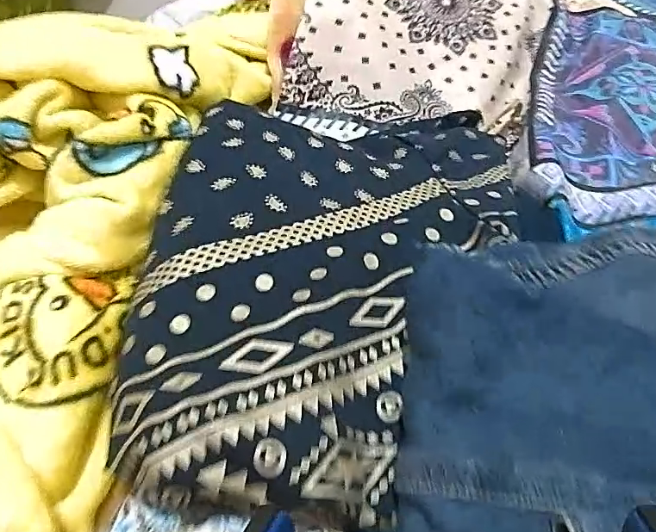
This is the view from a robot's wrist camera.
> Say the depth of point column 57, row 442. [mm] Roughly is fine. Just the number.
204
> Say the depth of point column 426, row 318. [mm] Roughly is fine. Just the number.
203
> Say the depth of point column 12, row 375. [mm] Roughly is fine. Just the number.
221
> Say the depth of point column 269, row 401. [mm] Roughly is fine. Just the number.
197
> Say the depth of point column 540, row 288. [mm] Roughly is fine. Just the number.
212
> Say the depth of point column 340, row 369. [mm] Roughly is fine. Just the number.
214
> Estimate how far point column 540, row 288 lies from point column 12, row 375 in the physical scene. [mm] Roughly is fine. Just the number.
248
